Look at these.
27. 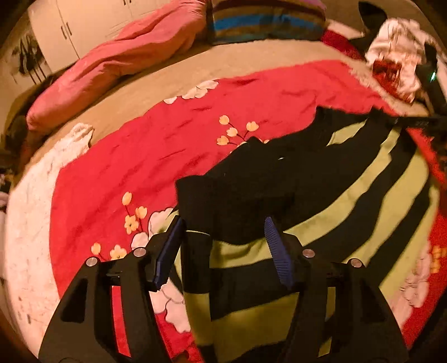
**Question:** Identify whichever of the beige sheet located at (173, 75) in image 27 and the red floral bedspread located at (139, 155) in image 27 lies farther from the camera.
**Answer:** Of the beige sheet located at (173, 75) in image 27 and the red floral bedspread located at (139, 155) in image 27, the more remote from the camera is the beige sheet.

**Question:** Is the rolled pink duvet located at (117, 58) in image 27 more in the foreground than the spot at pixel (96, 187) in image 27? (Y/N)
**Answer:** N

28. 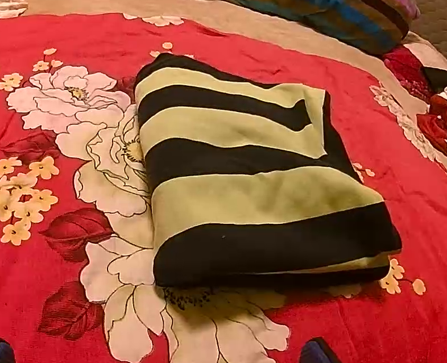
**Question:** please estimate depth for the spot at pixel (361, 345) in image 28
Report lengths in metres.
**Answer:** In camera coordinates, the spot at pixel (361, 345) in image 28 has a depth of 0.247 metres.

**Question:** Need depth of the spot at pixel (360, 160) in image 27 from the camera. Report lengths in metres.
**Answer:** The camera's distance to the spot at pixel (360, 160) in image 27 comes out to 0.169 metres.

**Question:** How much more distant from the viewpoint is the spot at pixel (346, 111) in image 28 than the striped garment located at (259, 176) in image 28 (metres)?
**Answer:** The depth of the spot at pixel (346, 111) in image 28 minus the depth of the striped garment located at (259, 176) in image 28 comes out to 0.303 metres.

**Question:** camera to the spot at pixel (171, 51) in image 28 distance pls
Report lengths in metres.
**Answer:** From the lens, the spot at pixel (171, 51) in image 28 is about 0.529 metres away.

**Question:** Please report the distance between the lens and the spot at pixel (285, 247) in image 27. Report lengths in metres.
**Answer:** The image puts the spot at pixel (285, 247) in image 27 at a depth of 0.080 metres.

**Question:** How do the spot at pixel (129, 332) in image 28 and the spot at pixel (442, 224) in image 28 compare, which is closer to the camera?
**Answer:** When the spot at pixel (129, 332) in image 28 and the spot at pixel (442, 224) in image 28 are compared by distance to the camera, the closer is the spot at pixel (129, 332) in image 28.

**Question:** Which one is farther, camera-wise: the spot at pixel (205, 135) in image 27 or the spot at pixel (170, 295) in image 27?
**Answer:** Checking the spot at pixel (205, 135) in image 27 against the spot at pixel (170, 295) in image 27, the farther from the camera turns out to be the spot at pixel (205, 135) in image 27.

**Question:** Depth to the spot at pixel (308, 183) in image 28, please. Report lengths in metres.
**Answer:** The spot at pixel (308, 183) in image 28 sits 0.268 metres from the camera.

